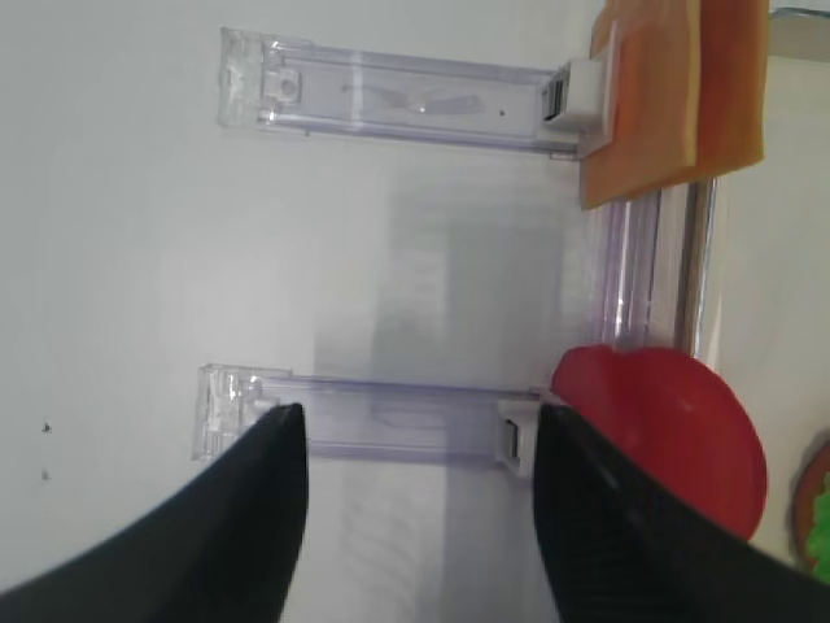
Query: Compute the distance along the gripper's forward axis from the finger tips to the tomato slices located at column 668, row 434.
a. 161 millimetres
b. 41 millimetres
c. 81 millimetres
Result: c.
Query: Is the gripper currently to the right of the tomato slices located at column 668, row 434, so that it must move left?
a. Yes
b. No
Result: b.
